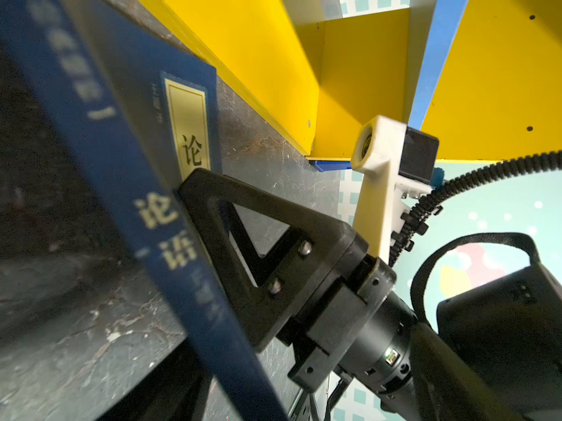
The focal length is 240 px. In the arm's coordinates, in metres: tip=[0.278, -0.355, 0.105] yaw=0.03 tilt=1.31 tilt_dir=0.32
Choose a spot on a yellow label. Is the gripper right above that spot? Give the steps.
Yellow label: at (186, 100)
Spot straight below the gripper: (139, 301)
Error right in the image ~ 0.040 m
Error up in the image ~ 0.098 m
Image right, in the arm's axes = (cos(yaw), sin(yaw)) = (cos(0.03), sin(0.03)) = (1.000, 0.030)
Image up, in the arm's axes = (-sin(yaw), cos(yaw)) = (-0.030, 1.000)
Move = error right * image right + error up * image up = 0.040 * (1.000, 0.030) + 0.098 * (-0.030, 1.000) = (0.037, 0.099) m
New position = tip + move = (0.278, -0.355) + (0.037, 0.099) = (0.315, -0.256) m
Length of the move = sqrt(0.037**2 + 0.099**2) = 0.106 m
Lined up (within 0.02 m)? 0.106 >= 0.02, so no
